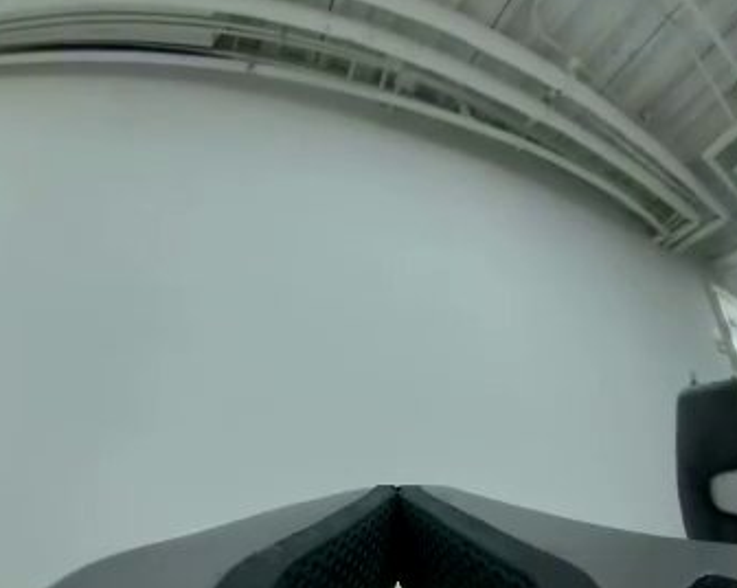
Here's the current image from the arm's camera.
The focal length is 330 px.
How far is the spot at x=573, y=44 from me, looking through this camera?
1.27 m from the camera.
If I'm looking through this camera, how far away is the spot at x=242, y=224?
Somewhere near 0.93 m.
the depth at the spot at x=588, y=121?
I'd estimate 1.39 m.
